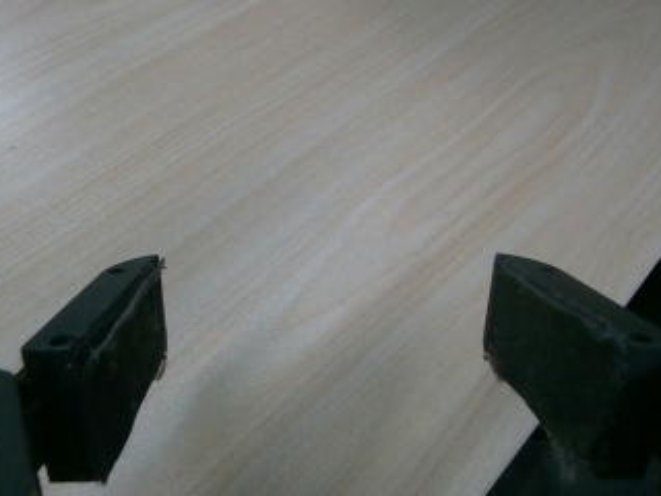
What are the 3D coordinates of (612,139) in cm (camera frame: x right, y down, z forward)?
(10.7, -4.2, 18.1)

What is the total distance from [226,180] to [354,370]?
0.077 m

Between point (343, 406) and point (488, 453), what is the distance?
0.039m

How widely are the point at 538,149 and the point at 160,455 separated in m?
0.163

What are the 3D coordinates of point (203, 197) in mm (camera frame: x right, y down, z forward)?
(-43, -17, 149)

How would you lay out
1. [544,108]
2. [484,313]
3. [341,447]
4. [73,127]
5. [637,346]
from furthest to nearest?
[544,108] > [73,127] > [484,313] > [341,447] > [637,346]

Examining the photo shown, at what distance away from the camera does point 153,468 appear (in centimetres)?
10.7

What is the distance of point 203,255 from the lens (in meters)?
0.138

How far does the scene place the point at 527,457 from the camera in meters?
0.119

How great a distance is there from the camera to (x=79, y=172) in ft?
0.489

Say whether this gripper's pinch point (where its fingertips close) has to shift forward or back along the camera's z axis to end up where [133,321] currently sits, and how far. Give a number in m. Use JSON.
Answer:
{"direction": "back", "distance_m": 0.038}

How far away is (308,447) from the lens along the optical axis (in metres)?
0.114

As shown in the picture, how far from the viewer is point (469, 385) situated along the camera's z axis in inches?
5.00

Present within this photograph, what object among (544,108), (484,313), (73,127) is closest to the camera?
(484,313)

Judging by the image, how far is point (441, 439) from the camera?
11.9 centimetres

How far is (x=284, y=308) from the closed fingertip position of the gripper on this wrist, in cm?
2.5

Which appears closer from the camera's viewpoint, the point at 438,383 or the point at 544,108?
the point at 438,383

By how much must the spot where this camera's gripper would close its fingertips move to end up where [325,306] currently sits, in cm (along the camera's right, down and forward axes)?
(-0.1, 1.0, 2.0)

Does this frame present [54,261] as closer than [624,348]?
No

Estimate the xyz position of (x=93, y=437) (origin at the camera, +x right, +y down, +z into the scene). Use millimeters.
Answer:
(-34, 27, 61)

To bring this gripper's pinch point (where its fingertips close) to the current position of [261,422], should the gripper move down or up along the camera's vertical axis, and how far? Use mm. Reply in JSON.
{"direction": "down", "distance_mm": 38}

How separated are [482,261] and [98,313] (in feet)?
0.382

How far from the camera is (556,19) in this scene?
0.218m

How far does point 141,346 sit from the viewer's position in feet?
0.263

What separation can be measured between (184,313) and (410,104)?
0.118 m

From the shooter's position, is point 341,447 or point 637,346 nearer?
point 637,346

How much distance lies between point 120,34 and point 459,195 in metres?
0.158
